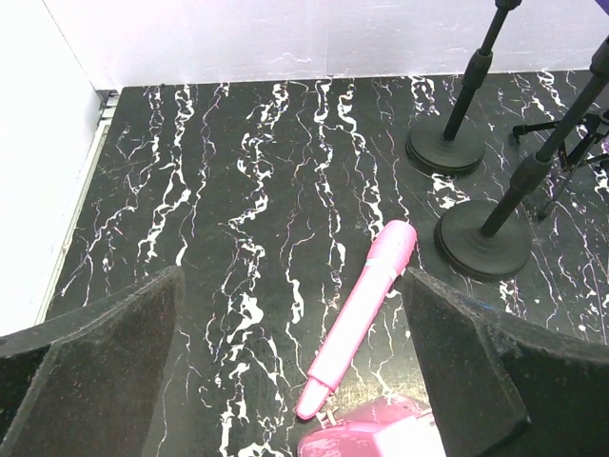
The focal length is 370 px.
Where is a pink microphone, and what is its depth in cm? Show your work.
Location: (392, 248)
Opposite edges: (306, 419), (406, 221)
Size in the image = √((406 - 306)² + (419 - 221)²) = 222 px
Actual size ≈ 23.3 cm
Depth = focal length × actual size / size in the image = 370 × 23.3 / 222 = 38.8 cm
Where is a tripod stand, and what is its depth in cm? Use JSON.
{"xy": [595, 123], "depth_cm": 43.9}
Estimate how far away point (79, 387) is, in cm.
7.8
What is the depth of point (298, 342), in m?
0.399
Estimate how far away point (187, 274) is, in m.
0.445
